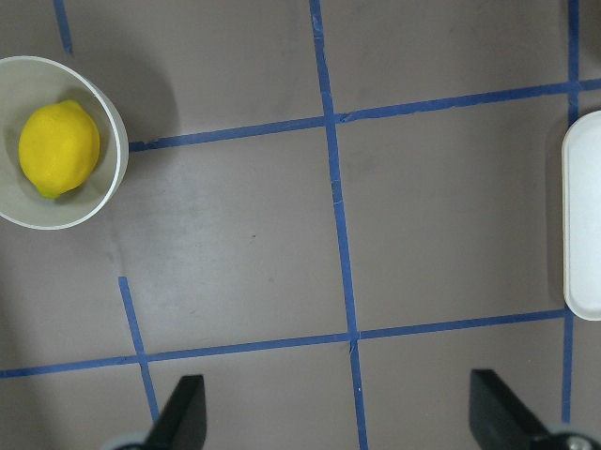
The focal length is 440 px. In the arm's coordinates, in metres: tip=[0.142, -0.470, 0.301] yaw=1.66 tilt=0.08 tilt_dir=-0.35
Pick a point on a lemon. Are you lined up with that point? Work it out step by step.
Lemon: pixel (59, 142)
Going straight down, the gripper lands at: (323, 227)
Gap right in the image ~ -0.234 m
Gap up in the image ~ 0.093 m
Image right, in the arm's axes = (cos(yaw), sin(yaw)) = (cos(1.66), sin(1.66)) = (-0.089, 0.996)
Image up, in the arm's axes = (-sin(yaw), cos(yaw)) = (-0.996, -0.089)
Move = gap right * image right + gap up * image up = -0.234 * (-0.089, 0.996) + 0.093 * (-0.996, -0.089) = (-0.072, -0.241) m
Goal = tip + move = (0.142, -0.470) + (-0.072, -0.241) = (0.070, -0.711) m
Length of the move = sqrt((-0.072)**2 + (-0.241)**2) = 0.252 m
Lined up (within 0.02 m)? 0.252 >= 0.02, so no
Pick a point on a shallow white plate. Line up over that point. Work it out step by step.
Shallow white plate: pixel (580, 149)
Going straight down, the gripper lands at: (323, 227)
Gap right in the image ~ 0.255 m
Gap up in the image ~ 0.077 m
Image right, in the arm's axes = (cos(yaw), sin(yaw)) = (cos(1.66), sin(1.66)) = (-0.089, 0.996)
Image up, in the arm's axes = (-sin(yaw), cos(yaw)) = (-0.996, -0.089)
Move = gap right * image right + gap up * image up = 0.255 * (-0.089, 0.996) + 0.077 * (-0.996, -0.089) = (-0.099, 0.247) m
Goal = tip + move = (0.142, -0.470) + (-0.099, 0.247) = (0.043, -0.223) m
Length of the move = sqrt((-0.099)**2 + 0.247**2) = 0.266 m
Lined up before moving (within 0.02 m)? 0.266 >= 0.02, so no
